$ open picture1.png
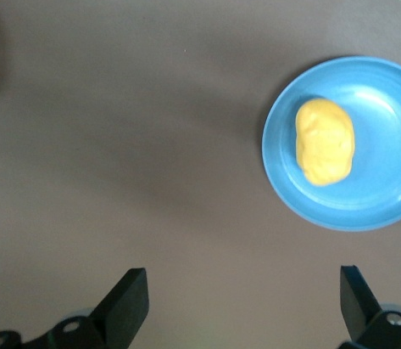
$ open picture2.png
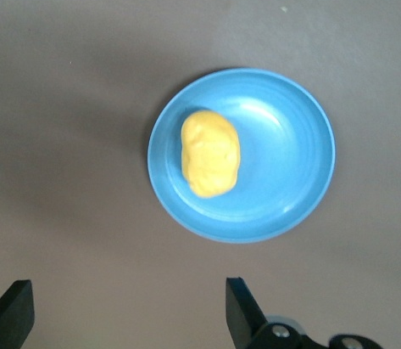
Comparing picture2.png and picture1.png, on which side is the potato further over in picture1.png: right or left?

Right.

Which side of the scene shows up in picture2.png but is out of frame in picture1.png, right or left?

Right.

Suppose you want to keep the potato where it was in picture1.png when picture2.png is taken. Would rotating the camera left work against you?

No.

